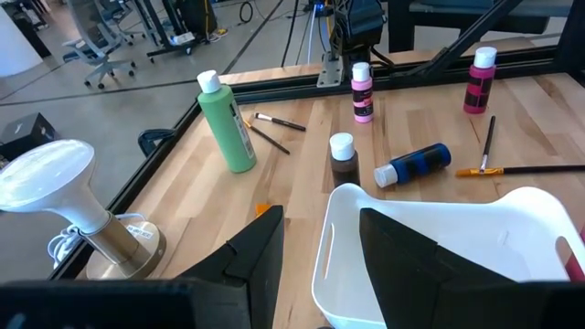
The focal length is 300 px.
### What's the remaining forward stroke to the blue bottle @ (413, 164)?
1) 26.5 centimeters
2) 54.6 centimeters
1

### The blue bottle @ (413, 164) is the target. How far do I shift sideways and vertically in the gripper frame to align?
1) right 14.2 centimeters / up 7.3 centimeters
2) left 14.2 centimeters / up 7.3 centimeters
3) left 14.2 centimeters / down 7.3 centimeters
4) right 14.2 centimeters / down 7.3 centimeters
4

